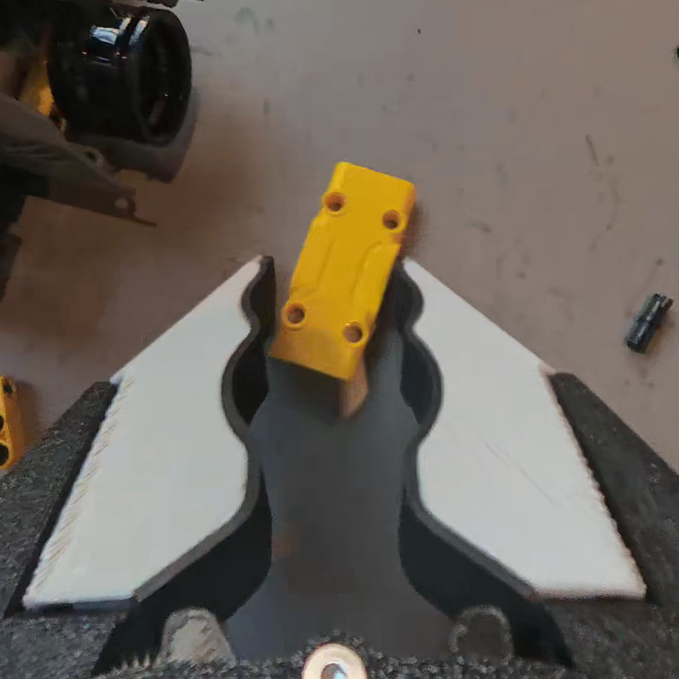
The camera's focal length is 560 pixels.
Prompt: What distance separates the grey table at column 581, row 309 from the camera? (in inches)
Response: ~6.0 in

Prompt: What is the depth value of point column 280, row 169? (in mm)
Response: ~158 mm

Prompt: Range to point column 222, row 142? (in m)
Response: ~0.159 m

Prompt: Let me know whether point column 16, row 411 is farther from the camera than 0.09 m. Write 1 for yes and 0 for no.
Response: 1

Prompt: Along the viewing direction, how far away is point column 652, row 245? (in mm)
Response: ~155 mm

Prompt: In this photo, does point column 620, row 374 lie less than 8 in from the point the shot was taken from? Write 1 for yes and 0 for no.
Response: 1

